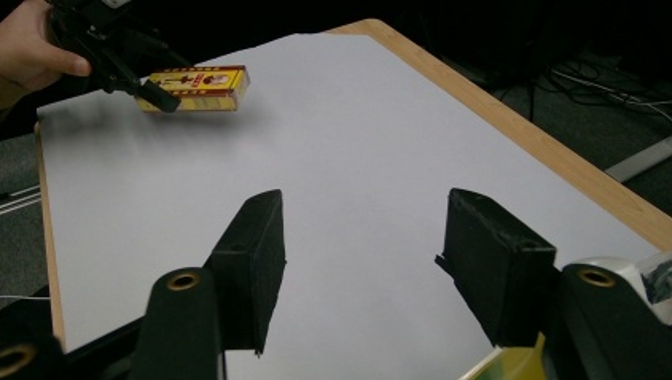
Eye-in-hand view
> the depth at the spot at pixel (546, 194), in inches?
15.0 in.
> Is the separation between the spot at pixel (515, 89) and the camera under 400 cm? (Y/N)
Y.
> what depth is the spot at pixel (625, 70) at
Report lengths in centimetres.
177.7 cm.
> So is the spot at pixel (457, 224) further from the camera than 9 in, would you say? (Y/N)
N.
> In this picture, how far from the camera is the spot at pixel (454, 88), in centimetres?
53.5 cm.
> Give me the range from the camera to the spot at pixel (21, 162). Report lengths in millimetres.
1265 mm.
